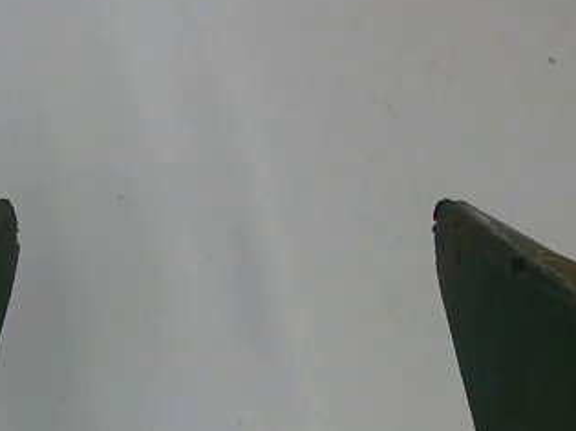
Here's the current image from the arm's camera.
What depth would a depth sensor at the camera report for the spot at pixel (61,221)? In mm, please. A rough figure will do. 352 millimeters
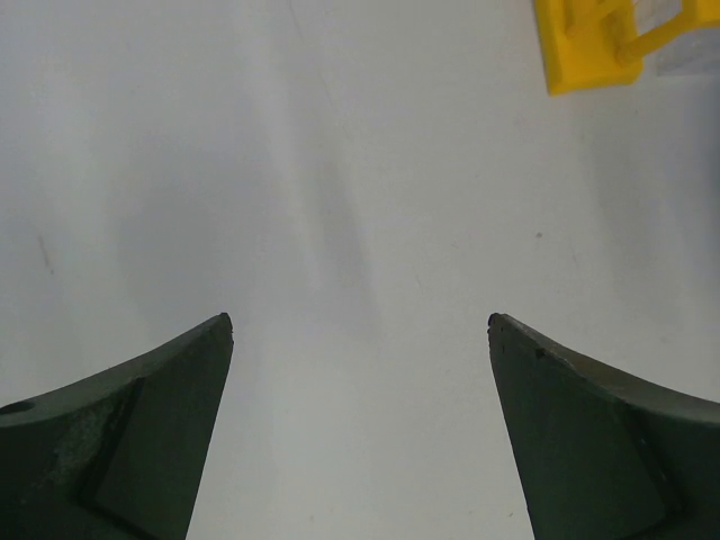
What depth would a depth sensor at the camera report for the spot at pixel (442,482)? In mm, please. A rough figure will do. 322 millimeters
